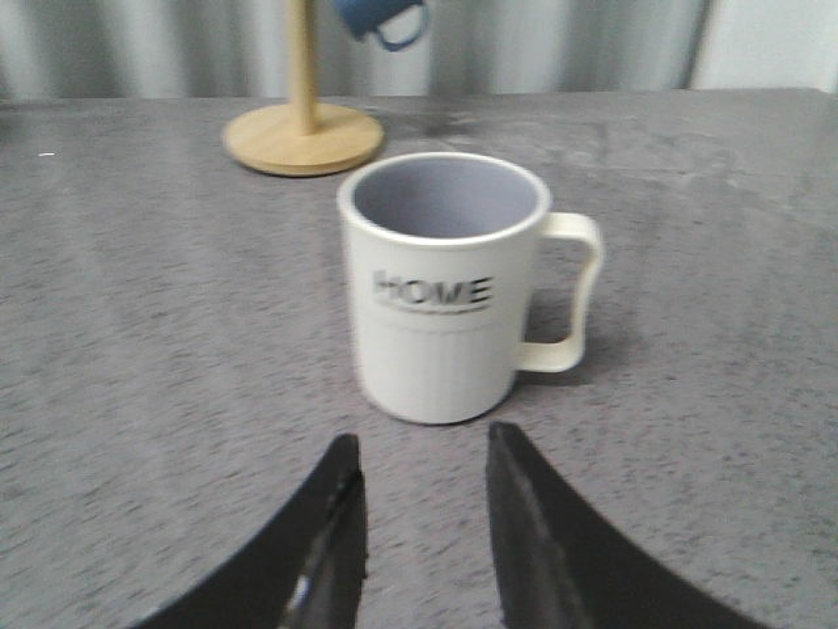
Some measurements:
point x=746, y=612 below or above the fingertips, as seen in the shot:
below
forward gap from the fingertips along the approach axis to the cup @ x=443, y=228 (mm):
198
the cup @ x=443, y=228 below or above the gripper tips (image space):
above
